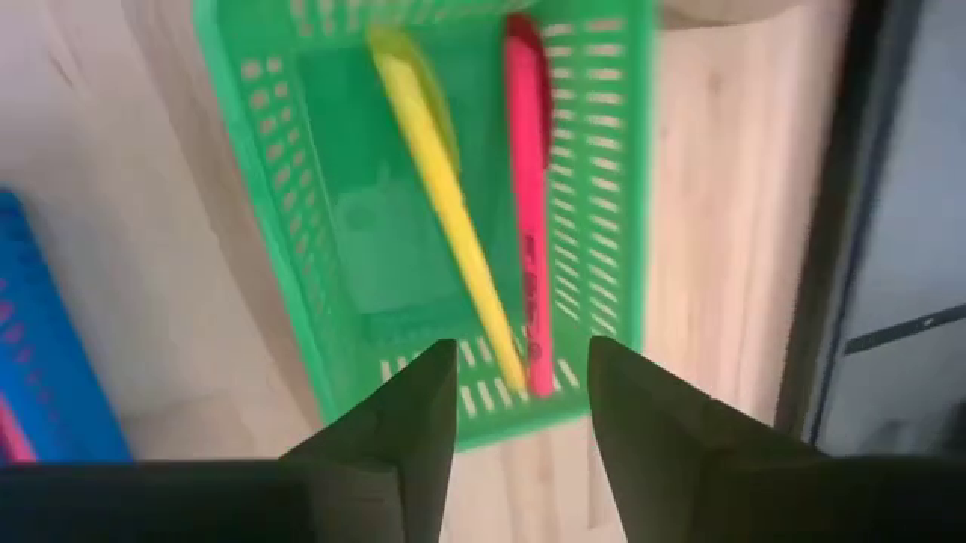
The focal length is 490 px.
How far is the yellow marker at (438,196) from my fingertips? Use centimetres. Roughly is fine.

8 cm

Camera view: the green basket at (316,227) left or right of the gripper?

left

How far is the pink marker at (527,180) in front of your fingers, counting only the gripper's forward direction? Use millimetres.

79 mm

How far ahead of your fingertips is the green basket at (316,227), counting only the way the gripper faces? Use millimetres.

63 mm

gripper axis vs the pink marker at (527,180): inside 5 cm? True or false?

true

